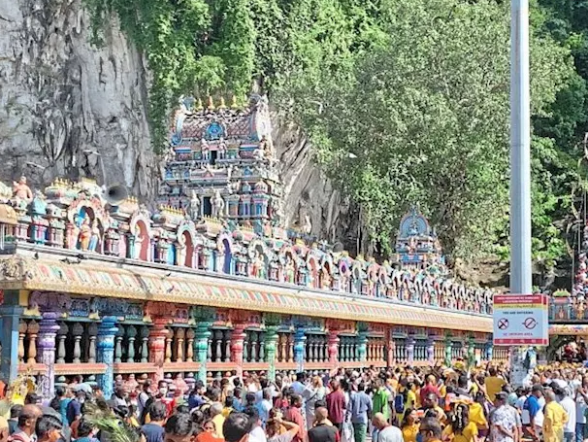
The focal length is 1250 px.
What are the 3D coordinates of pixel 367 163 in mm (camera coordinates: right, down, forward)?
(2047, -1593, 34874)

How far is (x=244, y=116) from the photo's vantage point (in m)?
30.2

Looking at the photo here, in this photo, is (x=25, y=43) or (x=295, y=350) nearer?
(x=295, y=350)

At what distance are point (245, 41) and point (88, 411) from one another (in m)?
25.9

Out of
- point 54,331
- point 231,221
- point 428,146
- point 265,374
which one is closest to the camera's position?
point 54,331

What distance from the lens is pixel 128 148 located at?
3797 centimetres

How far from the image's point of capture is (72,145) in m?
38.6

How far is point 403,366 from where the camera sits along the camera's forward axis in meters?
25.6

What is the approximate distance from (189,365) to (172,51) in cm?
1493

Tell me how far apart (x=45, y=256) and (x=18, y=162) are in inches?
883

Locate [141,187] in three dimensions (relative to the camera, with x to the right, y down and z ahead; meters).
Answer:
(-4.54, -1.00, 37.76)

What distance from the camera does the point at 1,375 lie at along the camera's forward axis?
17154 millimetres

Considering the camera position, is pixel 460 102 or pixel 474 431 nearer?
pixel 474 431

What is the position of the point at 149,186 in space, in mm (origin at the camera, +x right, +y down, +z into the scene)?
(-4291, -1032, 37806)

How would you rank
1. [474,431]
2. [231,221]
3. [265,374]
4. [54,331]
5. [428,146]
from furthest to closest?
[428,146], [231,221], [265,374], [54,331], [474,431]

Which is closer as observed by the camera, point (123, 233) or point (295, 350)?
point (123, 233)

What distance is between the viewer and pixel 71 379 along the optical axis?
60.4 feet

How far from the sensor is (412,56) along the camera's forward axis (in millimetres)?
35094

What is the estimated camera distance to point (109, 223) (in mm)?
19897

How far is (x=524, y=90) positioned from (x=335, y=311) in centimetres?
1338

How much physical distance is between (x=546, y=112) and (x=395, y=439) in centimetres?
3371

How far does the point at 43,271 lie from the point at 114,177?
20924 mm

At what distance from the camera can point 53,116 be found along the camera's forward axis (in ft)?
127
